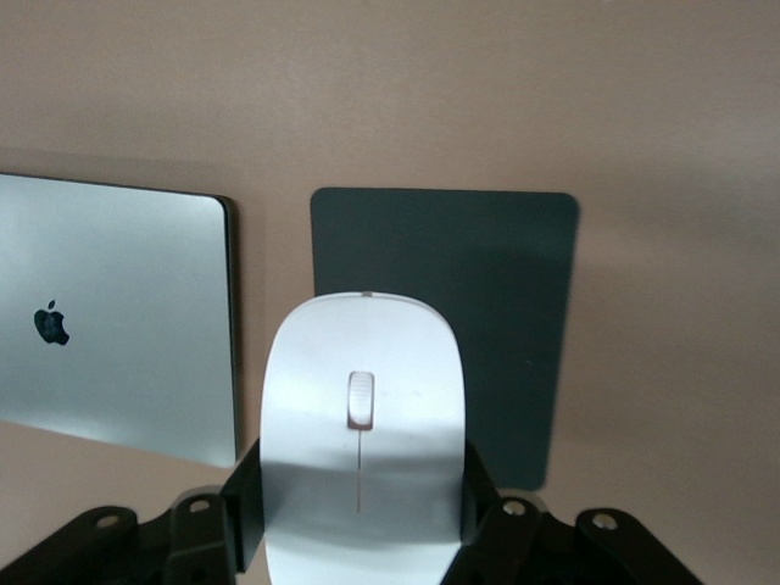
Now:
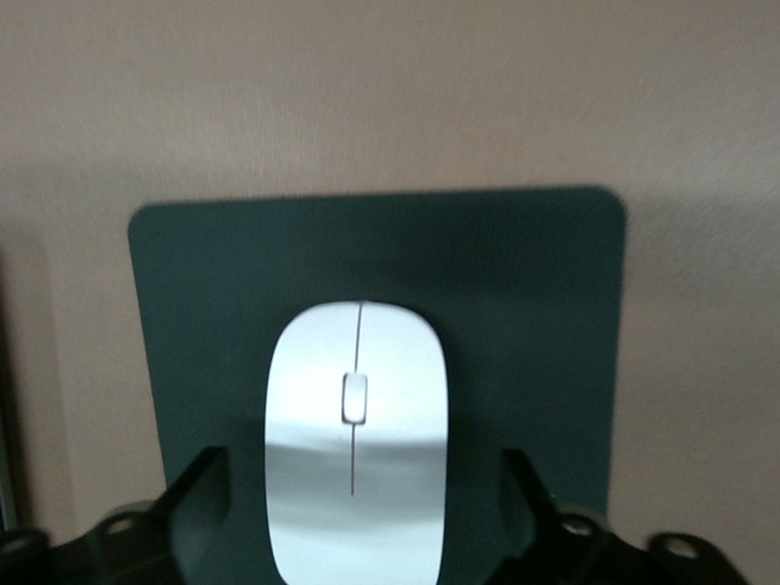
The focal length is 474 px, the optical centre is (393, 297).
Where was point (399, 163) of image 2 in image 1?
[455, 173]
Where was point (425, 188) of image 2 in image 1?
[469, 187]
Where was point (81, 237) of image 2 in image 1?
[282, 201]
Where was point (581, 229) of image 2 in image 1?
[552, 214]
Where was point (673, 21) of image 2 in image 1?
[609, 106]
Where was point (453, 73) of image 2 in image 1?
[488, 127]
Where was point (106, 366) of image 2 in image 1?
[289, 271]
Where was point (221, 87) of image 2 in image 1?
[364, 127]
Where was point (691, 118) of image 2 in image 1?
[616, 158]
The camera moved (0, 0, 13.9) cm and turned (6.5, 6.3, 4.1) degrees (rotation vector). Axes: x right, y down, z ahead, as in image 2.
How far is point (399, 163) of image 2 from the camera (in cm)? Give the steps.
Match in image 1: (455, 173)
Lens distortion: small
With the camera's turn undone = (455, 173) rotated by (-6.5, -6.3, -4.1) degrees = (395, 228)
Shift in y = 228 - 163 = 65 px
Pixels from centre = 228 - 297 = -69 px
Depth = (focal length * move down - pixels from centre * move ahead) / shift = (474 * 0 - (-69) * 13.9) / 65 = (0 - (-959.1)) / 65 = 959.1 / 65 = 14.8 cm
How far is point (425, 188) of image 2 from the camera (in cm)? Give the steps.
Match in image 1: (469, 187)
Lens distortion: small
With the camera's turn undone = (469, 187) rotated by (-6.5, -6.3, -4.1) degrees = (409, 240)
Shift in y = 240 - 188 = 52 px
Pixels from centre = 240 - 297 = -57 px
Depth = (focal length * move down - pixels from centre * move ahead) / shift = (474 * 0 - (-57) * 13.9) / 52 = (0 - (-792.3)) / 52 = 792.3 / 52 = 15.2 cm
